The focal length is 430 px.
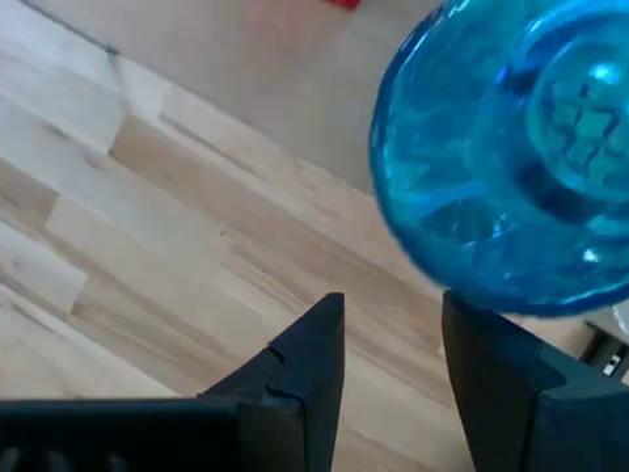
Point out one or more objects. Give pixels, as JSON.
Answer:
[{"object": "blue vase", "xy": [570, 144]}]

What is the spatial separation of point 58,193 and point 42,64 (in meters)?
0.099

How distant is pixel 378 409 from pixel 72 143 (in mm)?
308

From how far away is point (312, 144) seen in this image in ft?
0.533

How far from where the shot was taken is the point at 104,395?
349 millimetres

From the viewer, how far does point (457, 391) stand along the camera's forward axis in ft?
0.294

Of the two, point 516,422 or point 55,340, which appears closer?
point 516,422

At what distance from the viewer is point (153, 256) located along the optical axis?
13.20 inches

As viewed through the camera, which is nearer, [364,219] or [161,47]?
[161,47]

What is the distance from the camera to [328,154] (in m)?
0.162

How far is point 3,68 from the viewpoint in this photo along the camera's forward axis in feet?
1.144

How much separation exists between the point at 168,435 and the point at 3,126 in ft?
1.322

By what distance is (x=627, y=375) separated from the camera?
0.872 ft

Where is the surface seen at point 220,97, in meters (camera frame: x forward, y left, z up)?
(0.167, 0.036, 0.053)

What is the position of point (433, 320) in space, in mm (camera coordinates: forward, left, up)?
(301, -86, -61)

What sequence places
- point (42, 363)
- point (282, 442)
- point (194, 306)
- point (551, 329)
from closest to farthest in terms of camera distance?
point (282, 442) < point (551, 329) < point (194, 306) < point (42, 363)

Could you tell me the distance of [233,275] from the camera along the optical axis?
1.066 feet

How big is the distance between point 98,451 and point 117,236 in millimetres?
331
